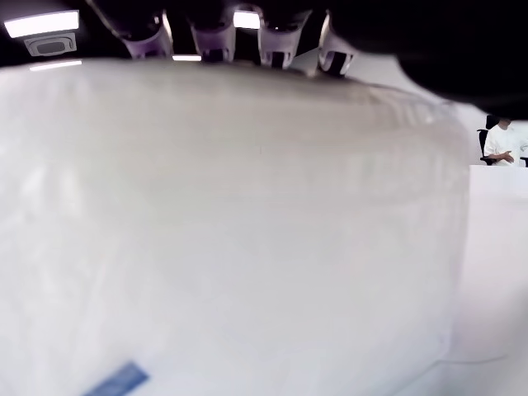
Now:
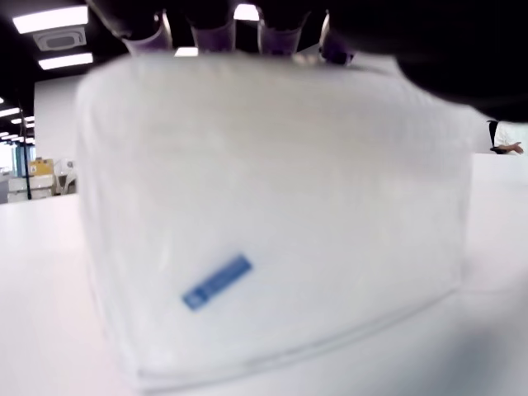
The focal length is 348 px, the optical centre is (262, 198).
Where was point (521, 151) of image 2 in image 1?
[512, 160]
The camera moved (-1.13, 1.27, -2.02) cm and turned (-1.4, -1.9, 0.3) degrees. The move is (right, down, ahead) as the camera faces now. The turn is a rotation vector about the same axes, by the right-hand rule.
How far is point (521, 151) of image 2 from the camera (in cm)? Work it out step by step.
Match in image 1: (512, 160)
Lens distortion: too large to triangulate
Depth by eye ≈ 219.6 cm
